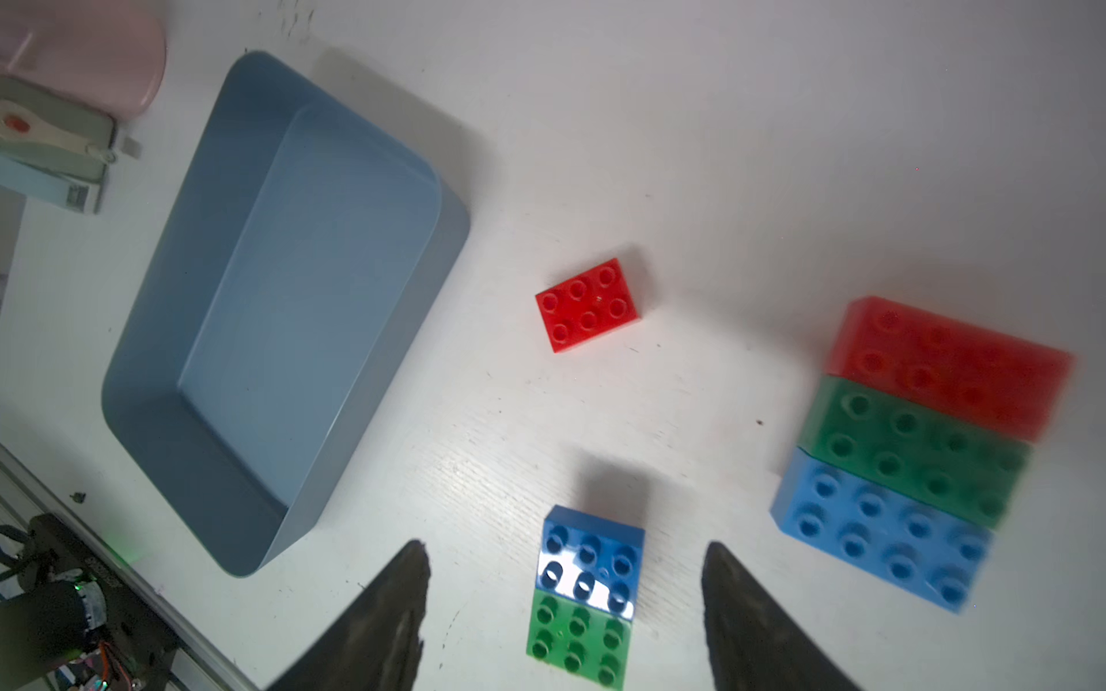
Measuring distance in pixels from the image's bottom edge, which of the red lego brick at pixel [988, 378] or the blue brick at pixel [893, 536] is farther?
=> The red lego brick
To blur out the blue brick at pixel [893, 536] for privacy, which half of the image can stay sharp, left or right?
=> Left
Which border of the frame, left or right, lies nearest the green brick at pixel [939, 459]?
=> Right
